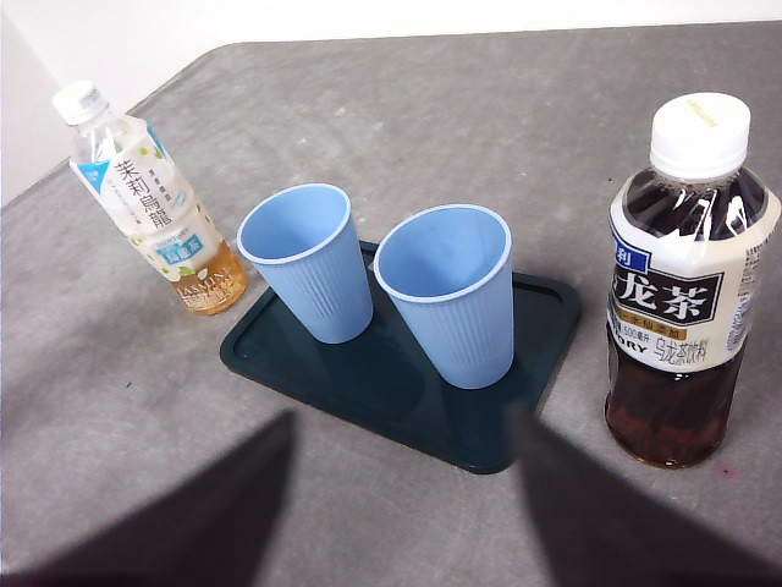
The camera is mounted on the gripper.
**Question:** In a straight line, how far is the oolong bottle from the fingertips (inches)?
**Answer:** 5.6 inches.

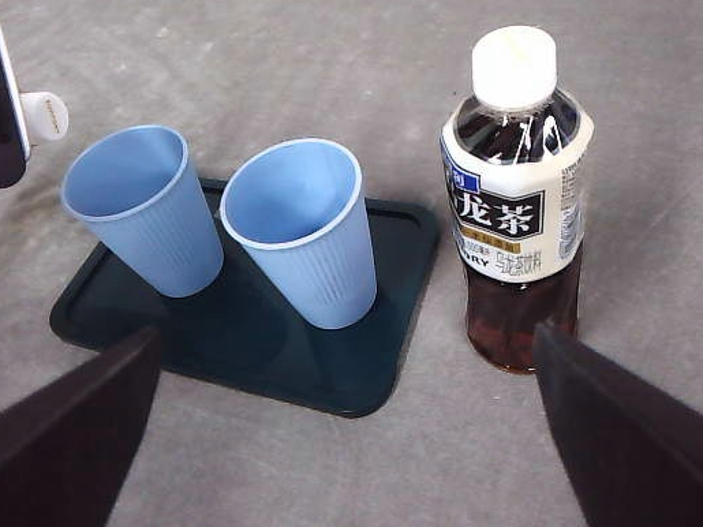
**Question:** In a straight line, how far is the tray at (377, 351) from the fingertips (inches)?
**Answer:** 10.5 inches.

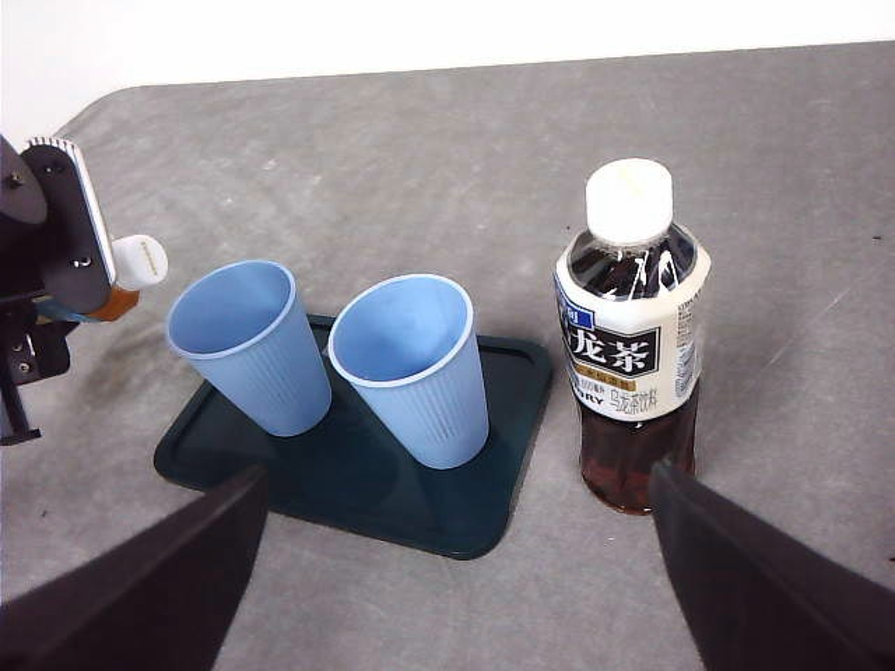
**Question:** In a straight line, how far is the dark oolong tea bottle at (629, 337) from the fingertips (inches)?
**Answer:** 5.6 inches.

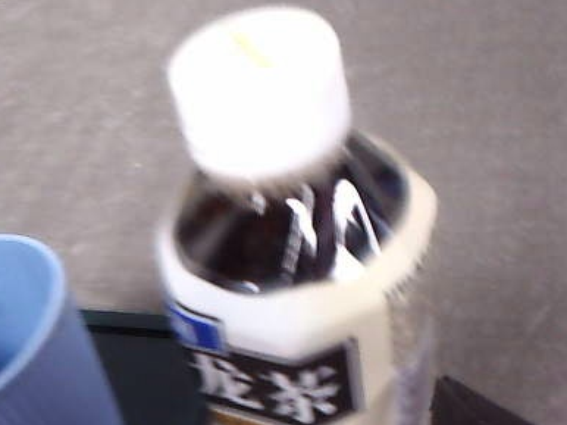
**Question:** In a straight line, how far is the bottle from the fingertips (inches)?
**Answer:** 0.9 inches.

